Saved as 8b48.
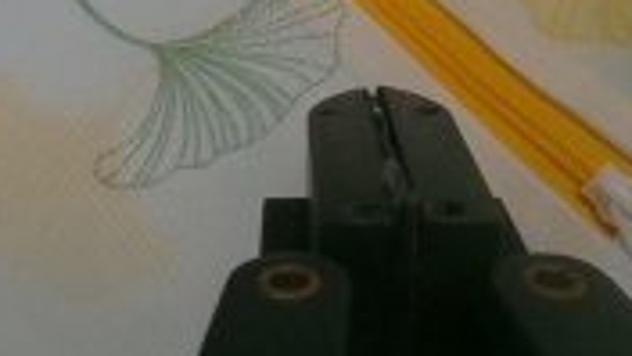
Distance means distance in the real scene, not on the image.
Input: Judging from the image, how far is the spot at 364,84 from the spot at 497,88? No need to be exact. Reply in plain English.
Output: Looks like 23mm.
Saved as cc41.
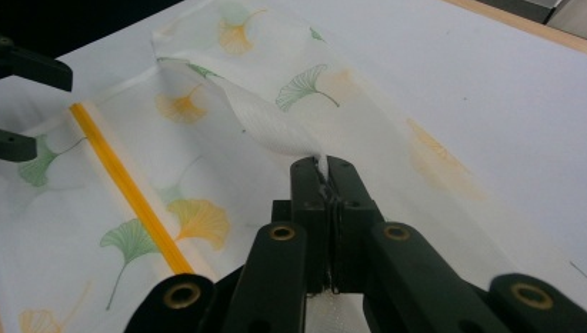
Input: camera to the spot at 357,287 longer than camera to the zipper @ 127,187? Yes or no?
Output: No.
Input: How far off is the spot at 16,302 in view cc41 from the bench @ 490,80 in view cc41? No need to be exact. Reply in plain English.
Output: Roughly 407mm in a straight line.
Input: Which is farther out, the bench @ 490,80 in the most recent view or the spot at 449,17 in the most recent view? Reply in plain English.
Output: The spot at 449,17 in the most recent view is deeper.
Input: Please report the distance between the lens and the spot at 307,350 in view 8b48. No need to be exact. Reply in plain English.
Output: Roughly 62mm from the viewpoint.
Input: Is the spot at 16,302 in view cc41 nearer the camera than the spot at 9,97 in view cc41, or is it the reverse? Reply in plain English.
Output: The spot at 16,302 in view cc41.
